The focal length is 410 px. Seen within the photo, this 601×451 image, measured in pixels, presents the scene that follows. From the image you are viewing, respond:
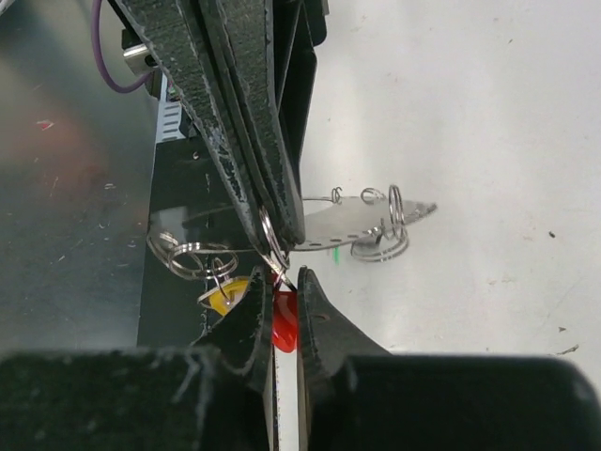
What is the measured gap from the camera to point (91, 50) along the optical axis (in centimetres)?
53.1

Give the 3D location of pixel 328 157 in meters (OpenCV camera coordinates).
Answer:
(0.028, -0.069, 0.413)

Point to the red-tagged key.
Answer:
[285,324]

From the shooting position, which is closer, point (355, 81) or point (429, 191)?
point (429, 191)

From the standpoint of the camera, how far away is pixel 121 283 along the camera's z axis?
39.3 cm

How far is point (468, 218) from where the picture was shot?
368 millimetres

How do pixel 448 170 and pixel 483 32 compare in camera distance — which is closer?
pixel 448 170

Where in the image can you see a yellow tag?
(224, 294)

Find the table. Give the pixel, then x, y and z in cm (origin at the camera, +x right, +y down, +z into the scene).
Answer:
[504,113], at (20.2, -11.1, 40.5)

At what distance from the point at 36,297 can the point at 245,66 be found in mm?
406

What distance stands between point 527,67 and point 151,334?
0.458m

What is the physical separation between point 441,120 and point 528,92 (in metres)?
0.090

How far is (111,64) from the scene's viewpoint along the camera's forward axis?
20.33 inches

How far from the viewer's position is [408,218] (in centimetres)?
37.5

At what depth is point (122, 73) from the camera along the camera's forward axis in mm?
506

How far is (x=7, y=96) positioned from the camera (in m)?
0.522

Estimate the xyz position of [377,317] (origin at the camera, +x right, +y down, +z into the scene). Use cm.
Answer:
(6.5, 7.8, 34.5)

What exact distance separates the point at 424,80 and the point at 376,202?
0.505 ft

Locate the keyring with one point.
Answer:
(353, 219)

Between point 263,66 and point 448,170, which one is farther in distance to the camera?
point 448,170

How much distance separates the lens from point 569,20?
17.24 inches
